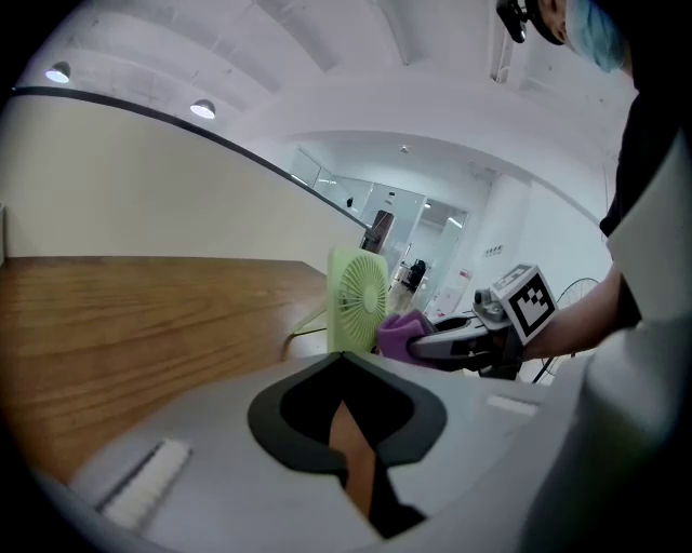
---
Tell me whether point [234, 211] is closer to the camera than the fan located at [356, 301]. No
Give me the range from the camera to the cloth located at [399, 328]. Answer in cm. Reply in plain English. I'd estimate 20.1 cm.
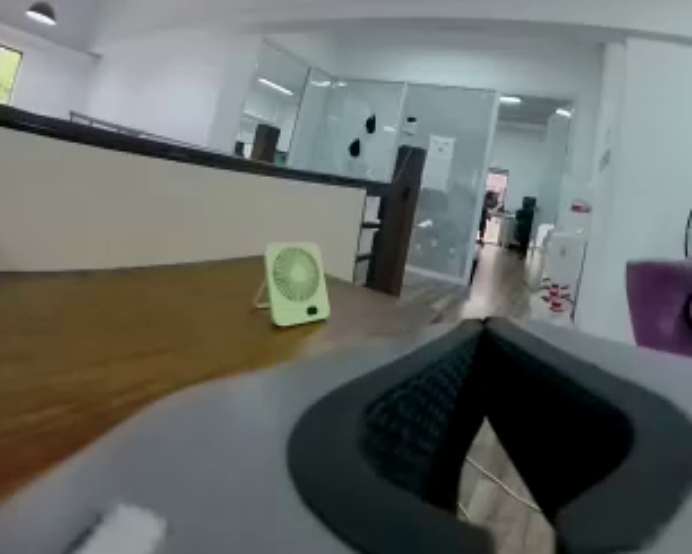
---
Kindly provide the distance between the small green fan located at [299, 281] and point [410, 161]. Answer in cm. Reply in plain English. Roughly 154.9 cm in a straight line.
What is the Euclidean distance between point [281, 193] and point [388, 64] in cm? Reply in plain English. Approximately 379.2 cm.
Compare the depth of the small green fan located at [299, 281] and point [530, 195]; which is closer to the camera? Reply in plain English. The small green fan located at [299, 281], by the look of it.
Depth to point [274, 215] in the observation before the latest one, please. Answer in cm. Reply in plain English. It's 45.2 cm away.
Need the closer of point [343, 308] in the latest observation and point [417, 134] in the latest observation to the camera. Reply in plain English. Closer: point [343, 308] in the latest observation
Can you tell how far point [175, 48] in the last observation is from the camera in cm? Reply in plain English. About 382.4 cm.
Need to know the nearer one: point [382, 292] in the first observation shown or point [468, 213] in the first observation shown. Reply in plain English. Point [382, 292] in the first observation shown, it seems.
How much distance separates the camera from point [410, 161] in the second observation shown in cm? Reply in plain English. About 206.1 cm from the camera.
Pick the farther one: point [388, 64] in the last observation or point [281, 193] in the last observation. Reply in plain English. I'd go with point [388, 64] in the last observation.
